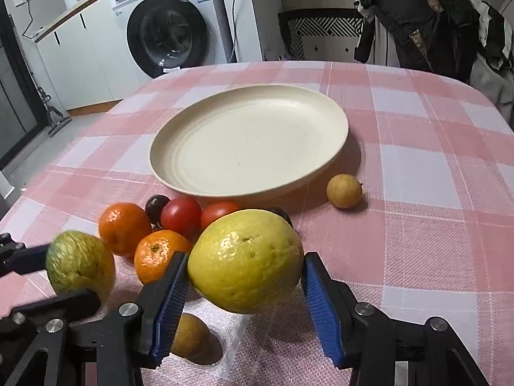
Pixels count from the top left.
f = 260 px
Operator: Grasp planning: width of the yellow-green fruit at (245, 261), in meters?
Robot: 0.046 m.
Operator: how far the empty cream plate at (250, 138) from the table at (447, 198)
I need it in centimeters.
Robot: 20.0 cm.
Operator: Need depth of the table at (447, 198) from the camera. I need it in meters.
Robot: 0.171 m.
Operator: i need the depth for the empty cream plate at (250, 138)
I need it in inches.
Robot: 10.6 in.
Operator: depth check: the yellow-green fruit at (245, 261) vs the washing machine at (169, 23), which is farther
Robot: The washing machine.
